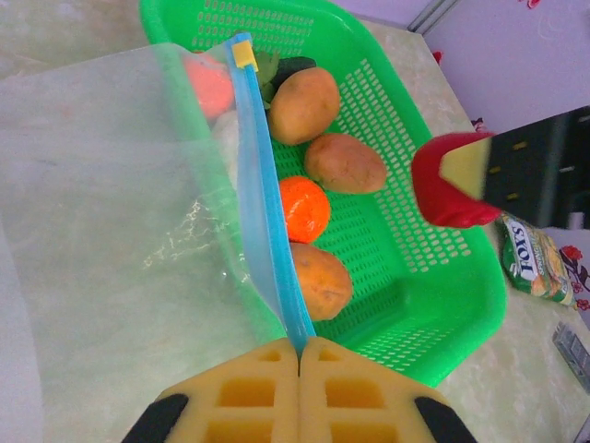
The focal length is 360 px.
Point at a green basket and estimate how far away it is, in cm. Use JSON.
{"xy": [429, 302], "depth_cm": 38.2}
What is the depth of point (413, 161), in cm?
25.9
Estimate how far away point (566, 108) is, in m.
0.611
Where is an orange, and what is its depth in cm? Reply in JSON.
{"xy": [306, 203], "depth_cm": 31.1}
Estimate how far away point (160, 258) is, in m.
0.288
